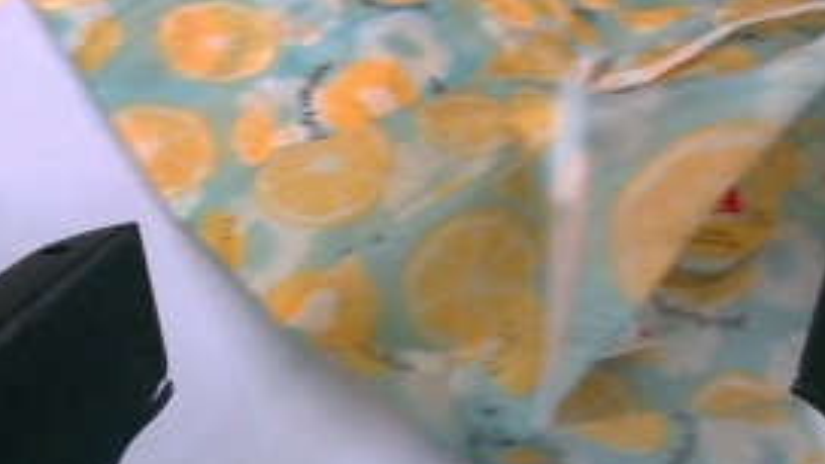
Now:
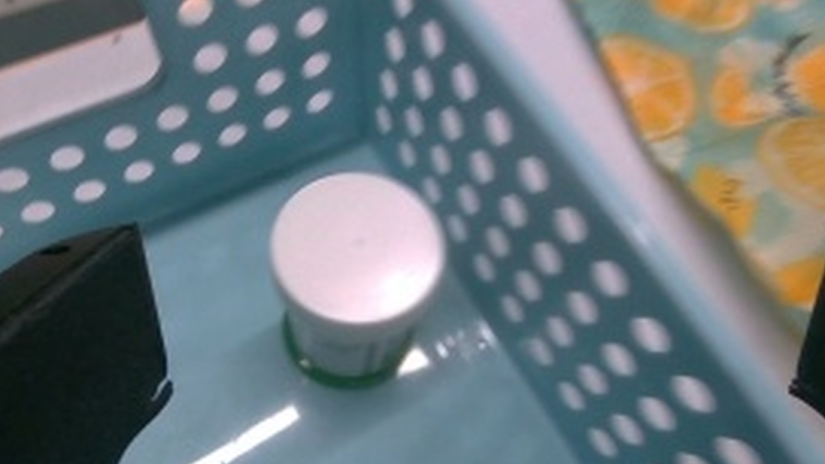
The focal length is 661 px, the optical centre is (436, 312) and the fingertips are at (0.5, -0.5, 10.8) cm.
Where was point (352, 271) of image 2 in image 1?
out of view
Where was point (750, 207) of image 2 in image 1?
[243, 240]
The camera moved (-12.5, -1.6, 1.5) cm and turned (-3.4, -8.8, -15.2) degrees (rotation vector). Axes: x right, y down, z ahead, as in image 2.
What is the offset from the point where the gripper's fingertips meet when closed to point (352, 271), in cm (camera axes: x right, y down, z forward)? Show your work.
Match in image 1: out of view, so can't triangulate
Depth ~ 15.2 cm
Right of the camera = (x - centre x) * depth / focal length = (352 - 436) * 15.2 / 661 = -1.9 cm
Down from the camera = (y - centre y) * depth / focal length = (271 - 312) * 15.2 / 661 = -0.9 cm
Offset = (right, down, depth) - fingertips = (-1.9, -0.9, 15.2) - (0.5, -0.5, 10.8) = (-2.4, -0.4, 4.4) cm
Is that point where the fingertips would close? no
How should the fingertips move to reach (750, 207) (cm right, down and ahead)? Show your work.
Match in image 1: (243, 240)
Lens distortion: small
Corrected for the turn = (243, 240) rotated by (3.4, 8.8, 15.2) degrees = (377, 169)
Shift in x = 377 - 750 = -373 px
Pixels from centre = 377 - 436 = -59 px
Depth = (focal length * move right - pixels from centre * move ahead) / shift = (661 * (-12.5) - (-59) * 1.5) / (-373) = (-8262.5 - (-88.5)) / (-373) = -8174 / (-373) = 21.9 cm
Right of the camera = (x - centre x) * depth / focal length = (750 - 436) * 21.9 / 661 = 10.4 cm
Down from the camera = (y - centre y) * depth / focal length = (207 - 312) * 21.9 / 661 = -3.5 cm
Offset = (right, down, depth) - fingertips = (10.4, -3.5, 21.9) - (0.5, -0.5, 10.8) = (9.9, -3.0, 11.1) cm
Is that point where the fingertips would close? no
